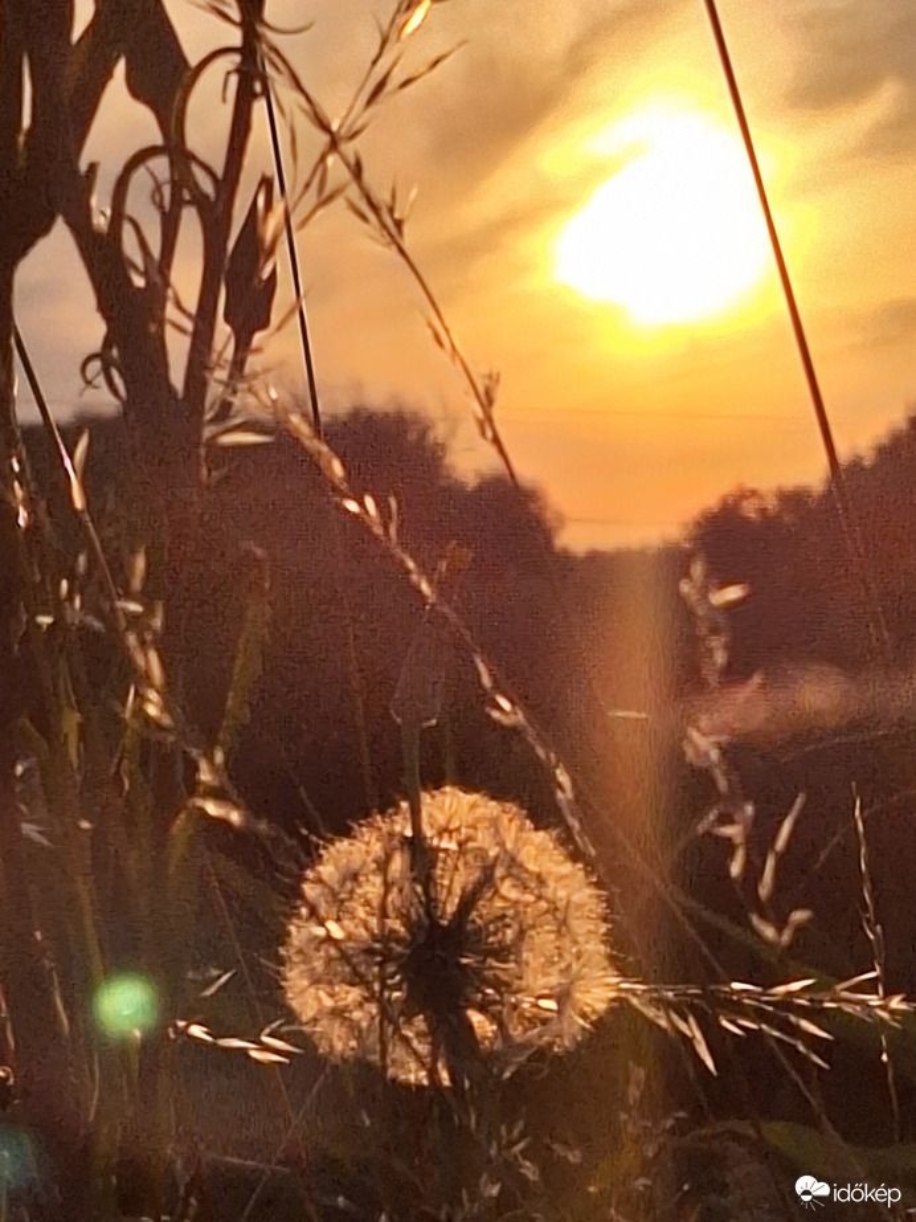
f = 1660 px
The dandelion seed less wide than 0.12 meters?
Yes
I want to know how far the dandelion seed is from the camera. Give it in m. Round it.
0.26 meters
